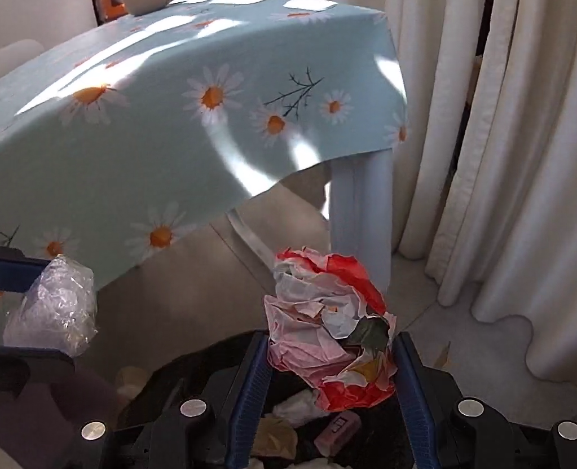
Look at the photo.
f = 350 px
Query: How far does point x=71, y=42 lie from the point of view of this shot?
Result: 50.9 cm.
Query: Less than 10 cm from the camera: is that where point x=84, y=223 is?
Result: No.
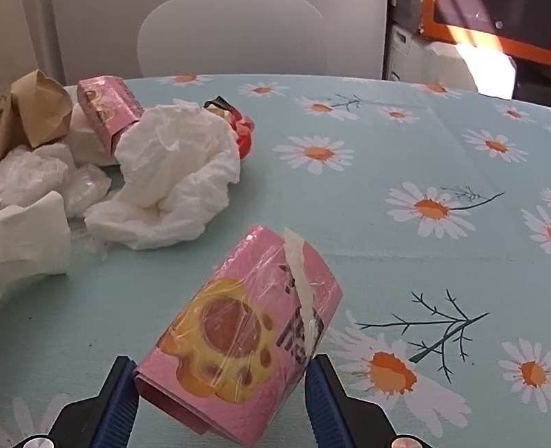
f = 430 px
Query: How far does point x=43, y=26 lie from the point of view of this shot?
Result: 108.0 cm.
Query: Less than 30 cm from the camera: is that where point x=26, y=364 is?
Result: Yes.
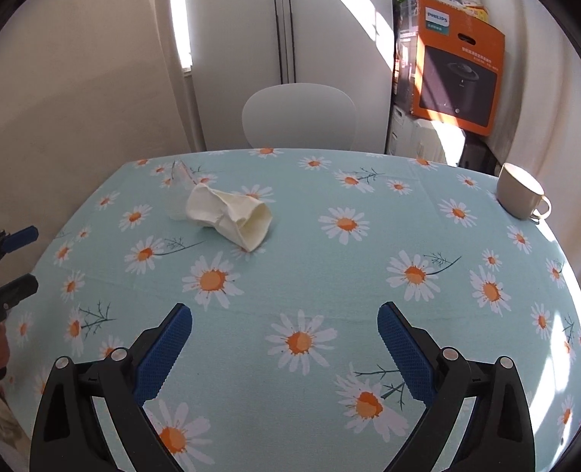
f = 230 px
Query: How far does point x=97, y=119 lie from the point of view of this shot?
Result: 35.3 cm.
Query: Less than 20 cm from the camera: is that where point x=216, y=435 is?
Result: Yes.
